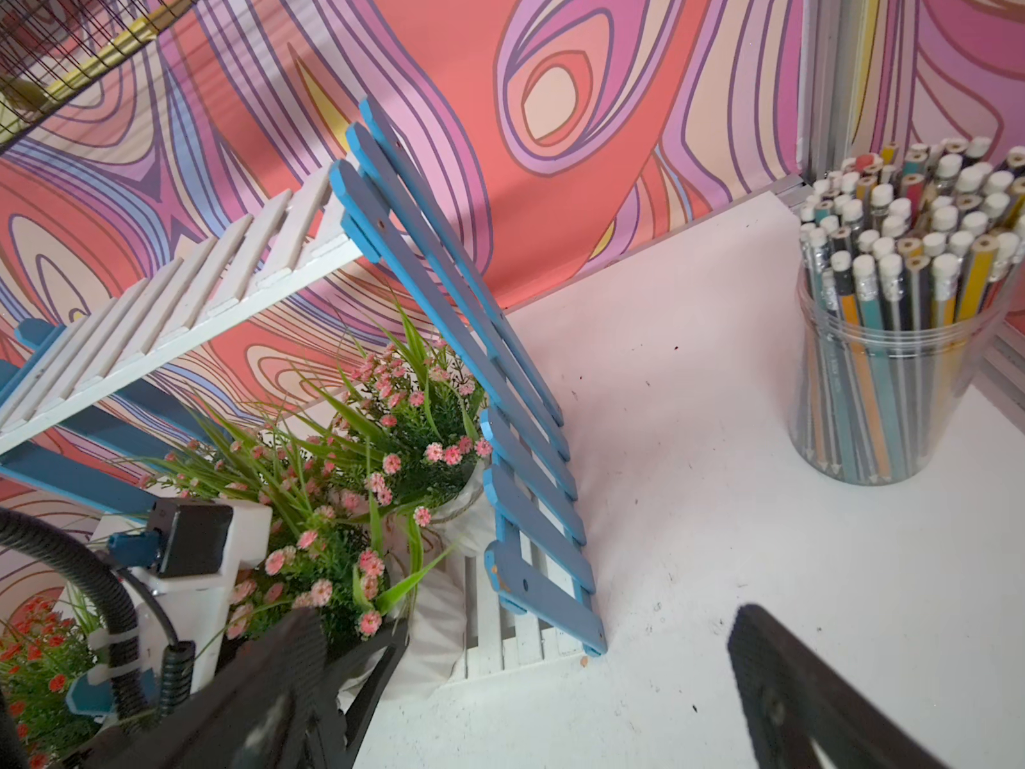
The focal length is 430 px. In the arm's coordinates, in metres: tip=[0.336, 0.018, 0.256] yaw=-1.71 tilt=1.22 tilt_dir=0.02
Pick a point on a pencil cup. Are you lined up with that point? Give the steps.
Pencil cup: pixel (881, 382)
Going straight down, the gripper lands at: (686, 735)
Gap right in the picture ≈ 0.142 m
Gap up in the picture ≈ 0.125 m
Picture right, in the arm's axes = (cos(yaw), sin(yaw)) = (cos(-1.71), sin(-1.71)) = (-0.139, -0.990)
Picture up, in the arm's axes = (-sin(yaw), cos(yaw)) = (0.990, -0.139)
Move = gap right × picture right + gap up × picture up = 0.142 × (-0.139, -0.990) + 0.125 × (0.990, -0.139) = (0.104, -0.158) m
Goal = tip + move = (0.336, 0.018) + (0.104, -0.158) = (0.440, -0.140) m
Distance to move = √(0.104² + (-0.158)²) = 0.189 m
Lined up (within 0.02 m)? 0.189 ≥ 0.02, so no
